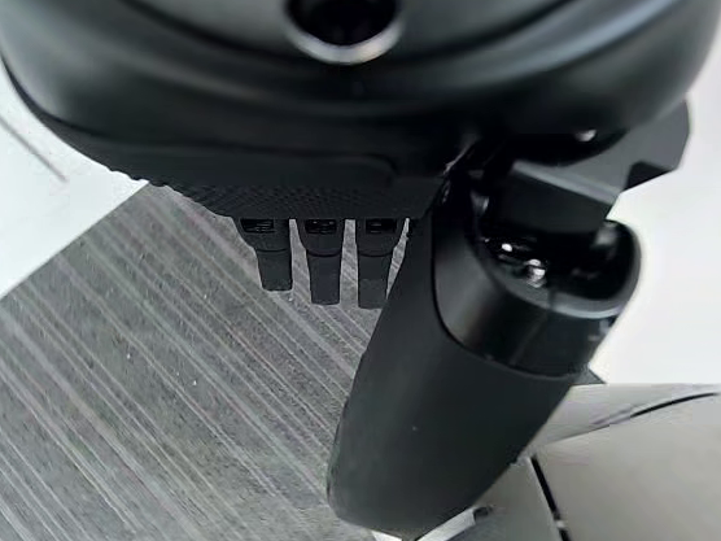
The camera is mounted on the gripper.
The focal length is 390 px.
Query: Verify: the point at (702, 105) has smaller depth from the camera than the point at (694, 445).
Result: no
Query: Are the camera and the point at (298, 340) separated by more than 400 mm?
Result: yes
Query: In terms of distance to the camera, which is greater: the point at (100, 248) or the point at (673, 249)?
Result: the point at (100, 248)
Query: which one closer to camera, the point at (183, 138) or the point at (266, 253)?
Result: the point at (183, 138)
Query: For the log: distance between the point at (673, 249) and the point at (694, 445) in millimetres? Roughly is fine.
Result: 341 mm
